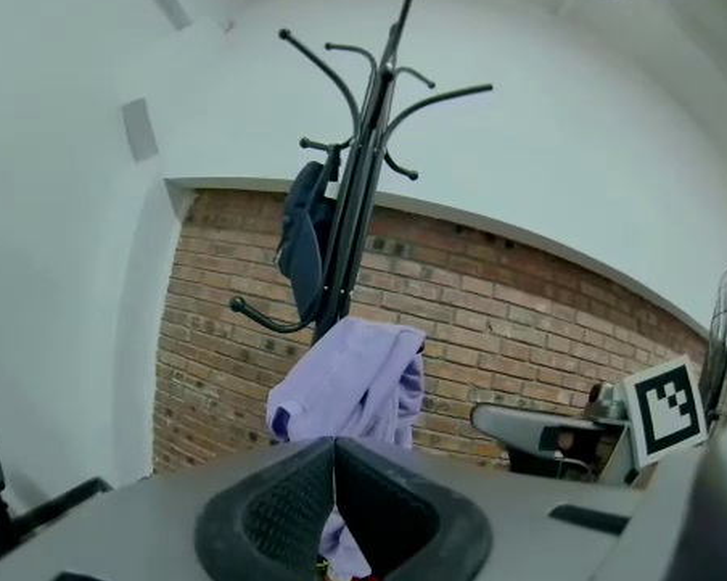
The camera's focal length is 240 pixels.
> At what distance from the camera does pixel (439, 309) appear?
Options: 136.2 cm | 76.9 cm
76.9 cm
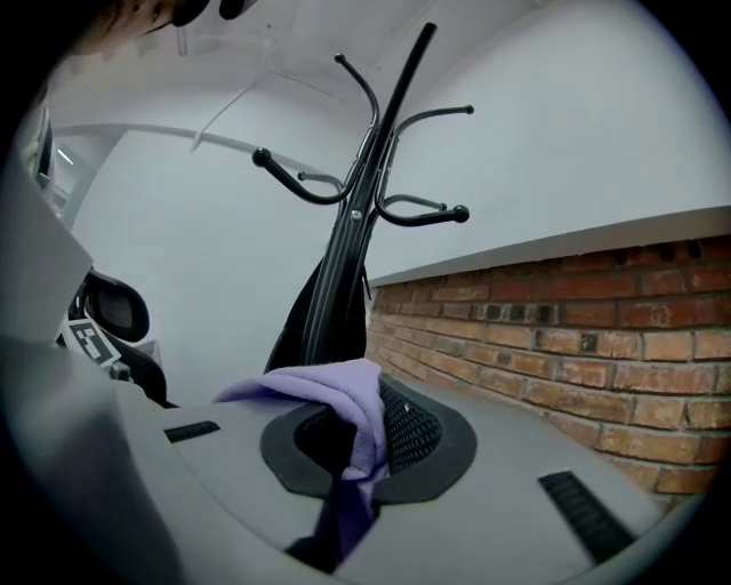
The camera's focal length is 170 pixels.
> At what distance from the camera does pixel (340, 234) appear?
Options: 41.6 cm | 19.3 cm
19.3 cm
